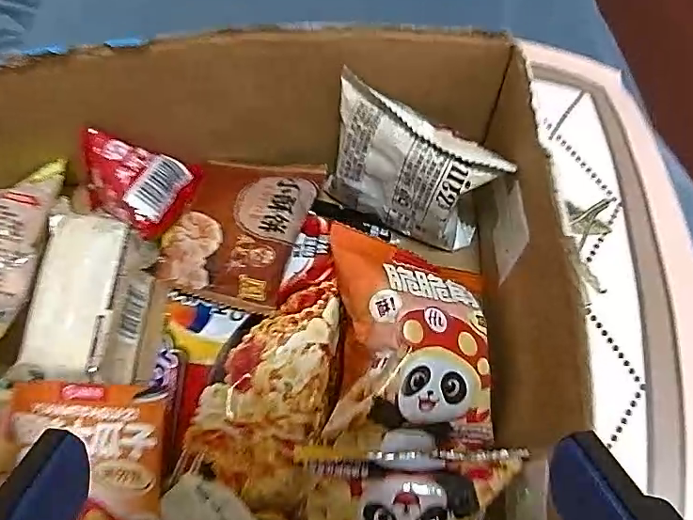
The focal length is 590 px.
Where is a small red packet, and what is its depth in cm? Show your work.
Location: (133, 183)
Opposite edges: (118, 218), (144, 147)
Size in pixels = √((144 − 118)² + (218 − 147)²) = 76 px
Real size ≈ 3.8 cm
Distance = focal length × real size ÷ size in pixels = 590 × 3.8 ÷ 76 = 29.5 cm
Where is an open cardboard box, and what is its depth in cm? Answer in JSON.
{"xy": [547, 346], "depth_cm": 19.3}
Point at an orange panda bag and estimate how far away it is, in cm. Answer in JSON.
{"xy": [416, 356], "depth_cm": 21.4}
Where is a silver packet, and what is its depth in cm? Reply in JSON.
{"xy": [405, 168], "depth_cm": 24.3}
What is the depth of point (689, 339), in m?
0.25
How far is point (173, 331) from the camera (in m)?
0.24
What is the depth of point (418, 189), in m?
0.25
